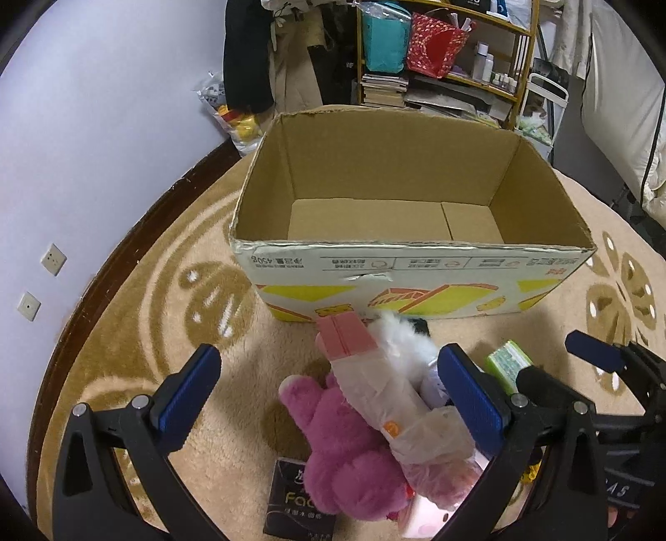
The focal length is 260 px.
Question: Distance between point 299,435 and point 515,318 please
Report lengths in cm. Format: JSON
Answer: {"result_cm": 22.0}

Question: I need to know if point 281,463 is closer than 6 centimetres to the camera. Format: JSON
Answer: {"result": false}

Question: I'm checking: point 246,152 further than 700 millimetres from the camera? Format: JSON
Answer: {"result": true}

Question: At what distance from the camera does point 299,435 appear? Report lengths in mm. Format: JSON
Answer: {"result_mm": 159}

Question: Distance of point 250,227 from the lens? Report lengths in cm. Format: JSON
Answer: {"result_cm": 14.3}

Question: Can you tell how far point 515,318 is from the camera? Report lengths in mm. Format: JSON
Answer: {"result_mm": 200}

